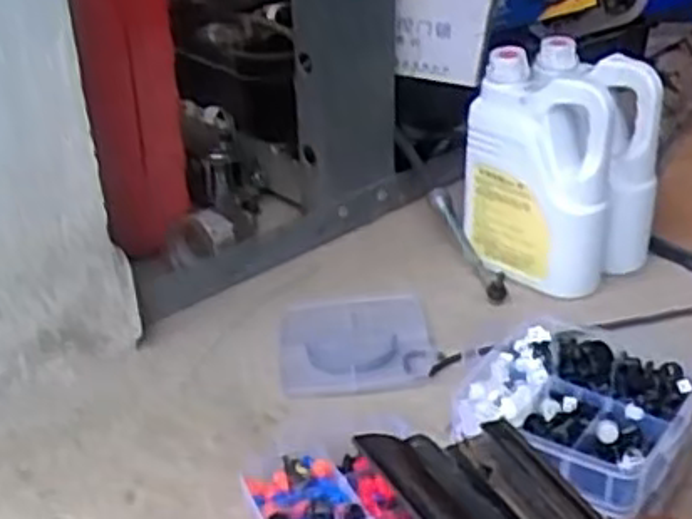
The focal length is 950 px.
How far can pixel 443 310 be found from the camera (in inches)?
40.31

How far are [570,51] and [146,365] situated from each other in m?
0.574

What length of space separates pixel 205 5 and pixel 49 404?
0.786 meters

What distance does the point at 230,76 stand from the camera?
1377 millimetres

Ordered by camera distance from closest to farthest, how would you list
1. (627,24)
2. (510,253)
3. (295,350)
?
1. (295,350)
2. (510,253)
3. (627,24)

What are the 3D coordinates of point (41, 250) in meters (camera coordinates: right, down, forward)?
(-0.274, -0.008, 0.859)

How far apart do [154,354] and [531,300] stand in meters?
0.404

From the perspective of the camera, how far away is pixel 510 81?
0.998 meters

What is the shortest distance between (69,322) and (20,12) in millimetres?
295

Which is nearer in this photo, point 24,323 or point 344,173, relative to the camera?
point 24,323

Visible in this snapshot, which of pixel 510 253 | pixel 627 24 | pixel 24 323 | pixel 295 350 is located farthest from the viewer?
pixel 627 24

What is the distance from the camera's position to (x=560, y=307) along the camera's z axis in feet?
3.334

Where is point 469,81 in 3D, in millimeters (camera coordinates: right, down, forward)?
(156, -225, 1194)

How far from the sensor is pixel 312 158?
1.139 metres

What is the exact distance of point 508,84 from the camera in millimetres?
998

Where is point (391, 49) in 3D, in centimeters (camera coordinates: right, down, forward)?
(5.6, -25.9, 117.1)

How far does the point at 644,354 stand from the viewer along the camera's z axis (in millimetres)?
1001

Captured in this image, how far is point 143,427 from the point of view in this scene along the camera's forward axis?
0.869 m

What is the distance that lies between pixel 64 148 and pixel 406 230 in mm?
463

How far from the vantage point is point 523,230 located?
1.035 metres

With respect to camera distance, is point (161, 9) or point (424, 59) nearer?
point (161, 9)

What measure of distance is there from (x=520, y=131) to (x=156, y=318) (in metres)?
0.425
